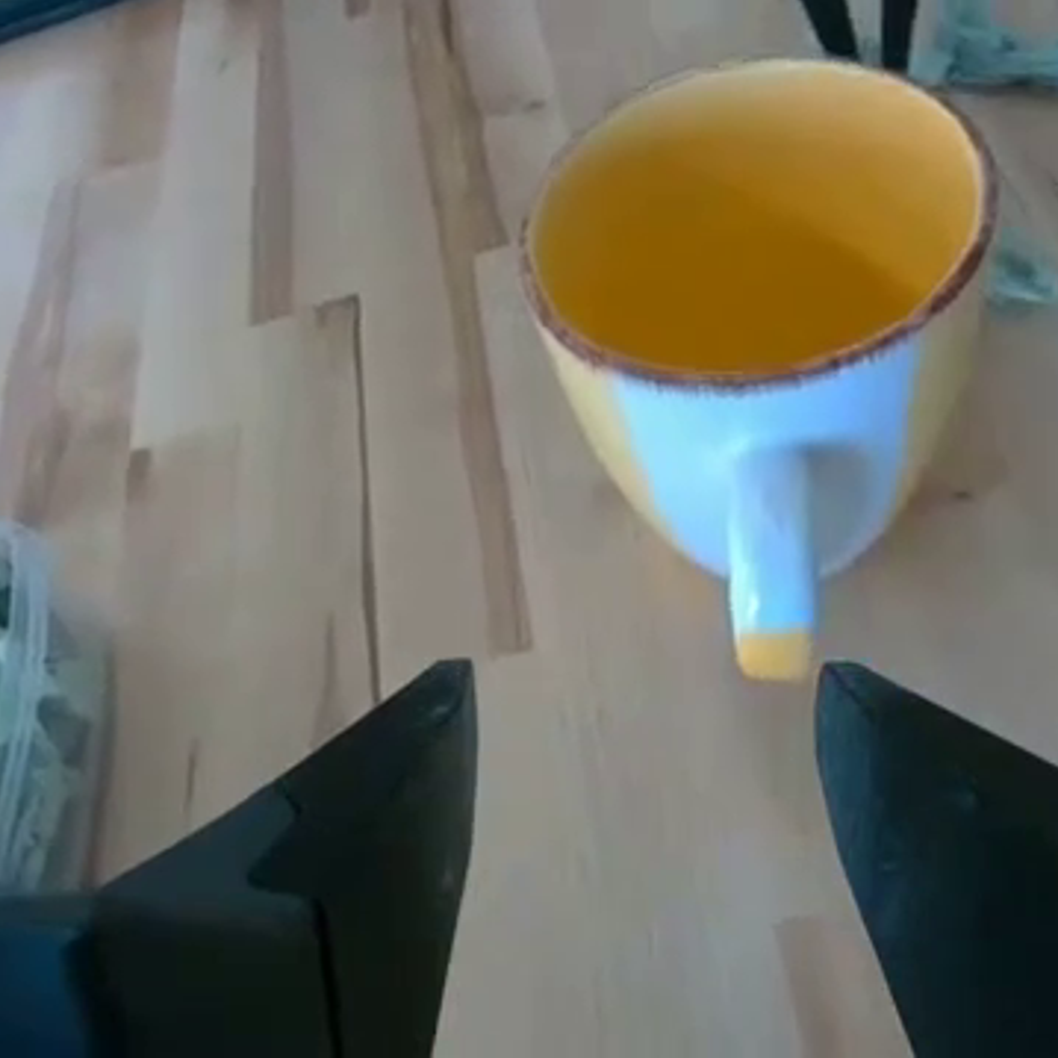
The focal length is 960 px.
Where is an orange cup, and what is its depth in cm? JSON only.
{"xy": [761, 278], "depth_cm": 22.0}
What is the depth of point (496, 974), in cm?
21.7
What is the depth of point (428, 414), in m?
0.306
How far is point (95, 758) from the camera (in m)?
0.267
